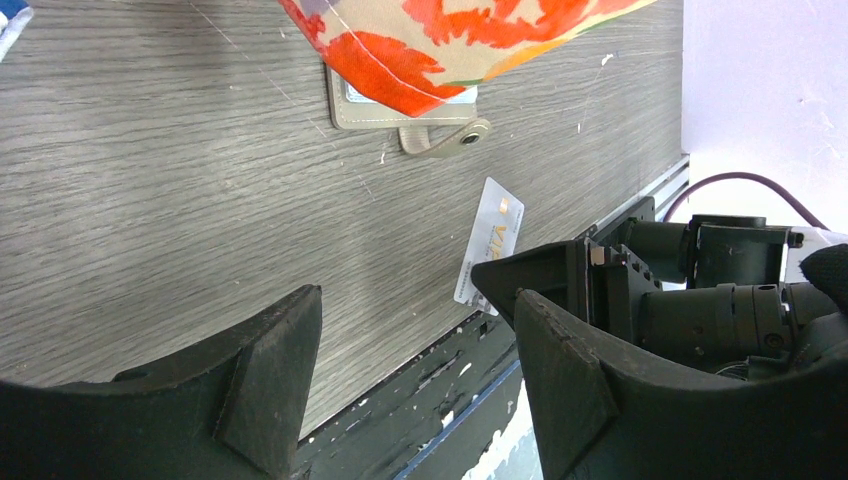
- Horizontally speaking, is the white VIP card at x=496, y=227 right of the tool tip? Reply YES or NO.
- YES
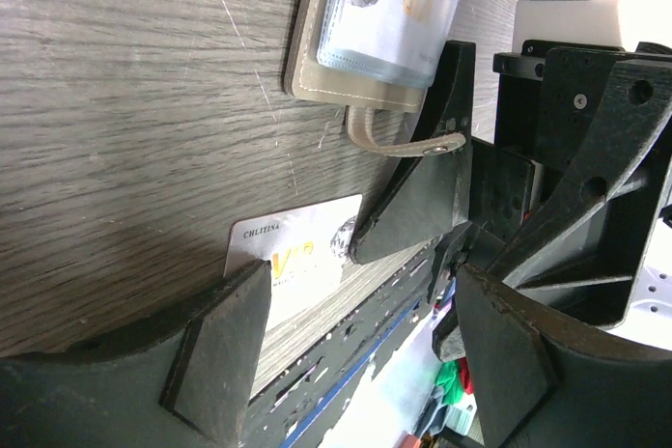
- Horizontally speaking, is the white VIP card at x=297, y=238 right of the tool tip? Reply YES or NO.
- NO
